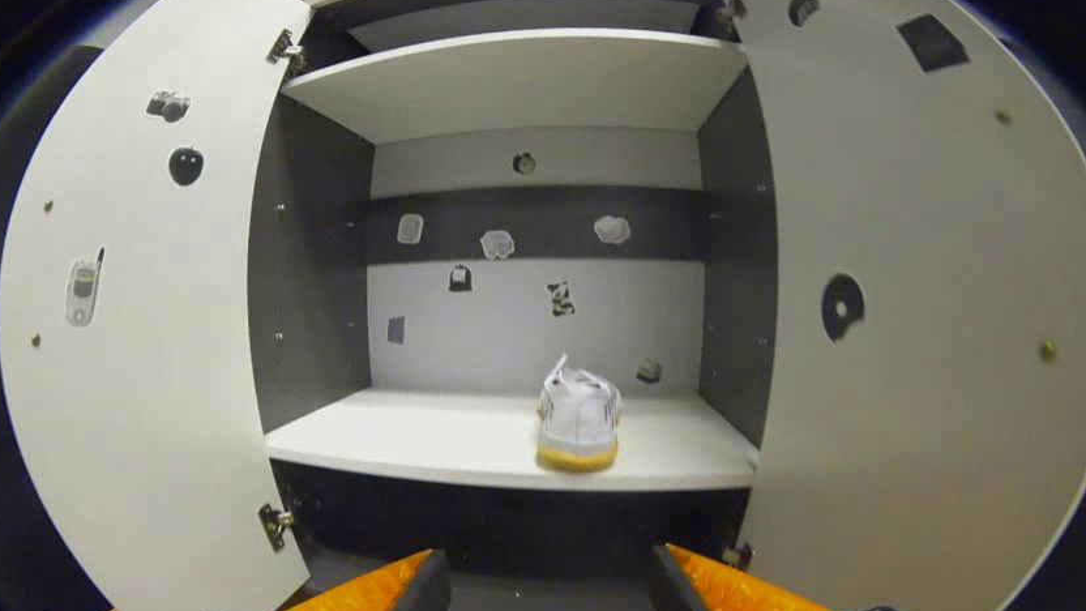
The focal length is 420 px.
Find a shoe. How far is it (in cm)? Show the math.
Location: (581, 405)
Endpoints: (540, 409), (618, 418)
Size in pixels = √((618 - 540)² + (418 - 409)²) = 79 px
Real size ≈ 6.6 cm
Depth = focal length × real size / size in pixels = 420 × 6.6 / 79 = 35.1 cm
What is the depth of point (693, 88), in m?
0.358
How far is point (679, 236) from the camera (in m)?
0.544
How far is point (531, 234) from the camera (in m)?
0.566
